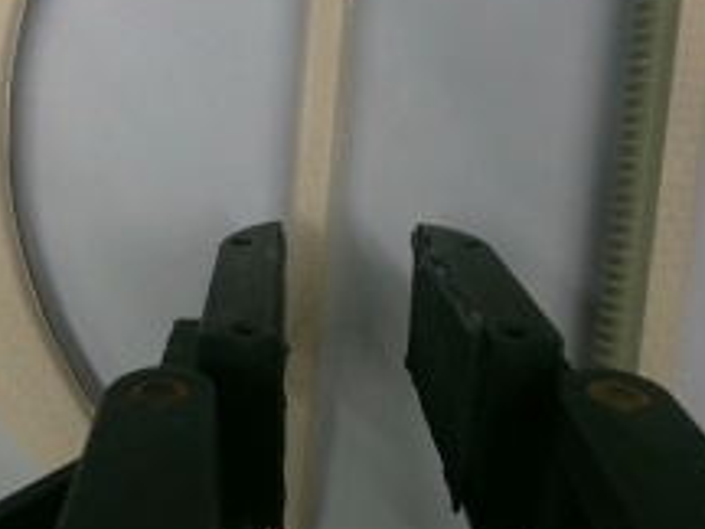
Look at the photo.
From where this photo was taken, how far away is the ridged bar at 670,93? Roughly is fine.
I'd estimate 4 inches.
From where this photo was taken, how far away is pixel 60,302? Roughly is fine.
I'd estimate 4 inches.
From where this photo was taken, how far away is pixel 184,285? Roughly is fine.
I'd estimate 4 inches.
From where this photo was taken, how far away is pixel 246,230? Roughly is fine.
I'd estimate 4 inches.
From where this photo was taken, how far away is pixel 673,128? Roughly is fine.
I'd estimate 4 inches.
From where this photo was taken, how far away is pixel 501,455? Roughly is fine.
I'd estimate 3 inches.
How much more distant than pixel 207,390 is pixel 598,321? Roughly is fine.
Roughly 2 inches farther from the camera.
